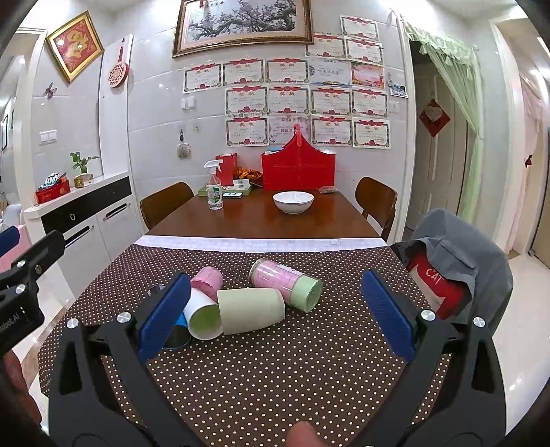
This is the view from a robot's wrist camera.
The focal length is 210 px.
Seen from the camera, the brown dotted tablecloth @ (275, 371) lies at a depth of 25 centimetres.
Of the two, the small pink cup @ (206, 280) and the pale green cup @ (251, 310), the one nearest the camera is the pale green cup.
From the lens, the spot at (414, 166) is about 211 centimetres away.
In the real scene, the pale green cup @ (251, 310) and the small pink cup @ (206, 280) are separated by 12 centimetres, point to point.
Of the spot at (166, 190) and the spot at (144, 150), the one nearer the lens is the spot at (166, 190).
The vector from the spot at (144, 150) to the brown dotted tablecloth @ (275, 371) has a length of 166 centimetres.
